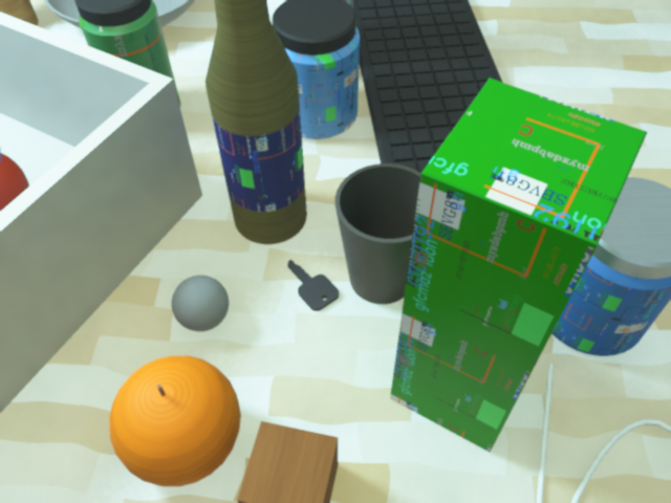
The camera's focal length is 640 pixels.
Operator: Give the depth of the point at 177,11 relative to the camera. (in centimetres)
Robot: about 64.6 cm
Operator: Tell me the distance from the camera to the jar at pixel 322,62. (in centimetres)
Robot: about 50.8 cm
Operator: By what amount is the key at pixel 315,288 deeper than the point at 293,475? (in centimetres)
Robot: about 12.5 cm
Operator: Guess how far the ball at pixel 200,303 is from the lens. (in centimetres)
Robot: about 43.1 cm
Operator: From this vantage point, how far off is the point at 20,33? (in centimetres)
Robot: about 48.1 cm
